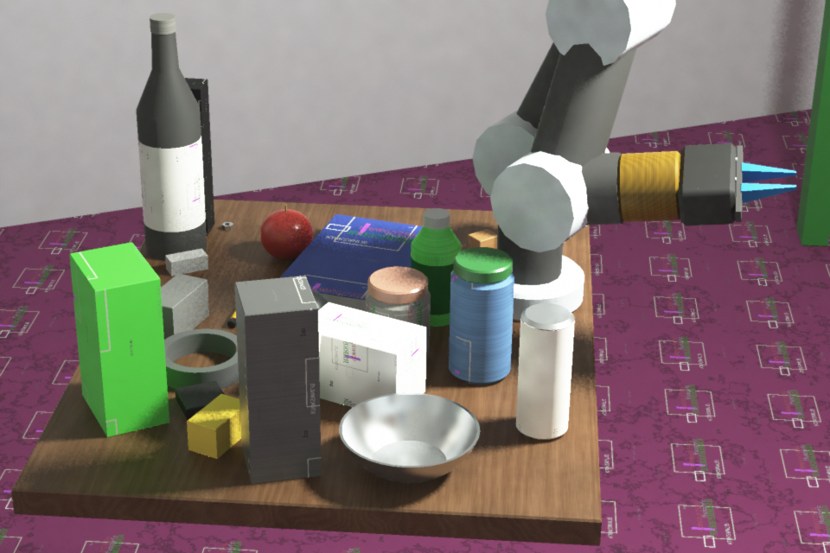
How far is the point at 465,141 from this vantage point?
15.388 ft

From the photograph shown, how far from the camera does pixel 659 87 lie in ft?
15.966

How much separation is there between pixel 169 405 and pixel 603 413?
74.01 inches

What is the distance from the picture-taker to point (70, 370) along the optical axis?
3603mm

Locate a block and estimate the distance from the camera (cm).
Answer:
(183,303), 182.7 cm

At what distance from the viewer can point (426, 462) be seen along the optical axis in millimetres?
1611

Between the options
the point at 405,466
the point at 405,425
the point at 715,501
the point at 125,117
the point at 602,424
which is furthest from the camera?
the point at 125,117

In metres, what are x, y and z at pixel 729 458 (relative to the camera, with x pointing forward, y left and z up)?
(3.313, -0.637, -0.369)

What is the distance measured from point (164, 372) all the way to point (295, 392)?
176mm

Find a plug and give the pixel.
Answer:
[196,397]

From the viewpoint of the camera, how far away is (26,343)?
3710 millimetres

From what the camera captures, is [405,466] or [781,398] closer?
[405,466]

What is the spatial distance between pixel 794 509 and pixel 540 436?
5.402 ft

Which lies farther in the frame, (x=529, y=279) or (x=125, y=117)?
(x=125, y=117)

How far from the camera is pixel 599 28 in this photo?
169.1 centimetres

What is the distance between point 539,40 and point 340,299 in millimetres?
2876

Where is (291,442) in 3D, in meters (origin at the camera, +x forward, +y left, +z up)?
(1.569, 0.118, -0.160)

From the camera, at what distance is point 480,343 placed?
5.664ft

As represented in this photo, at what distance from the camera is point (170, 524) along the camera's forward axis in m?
3.085
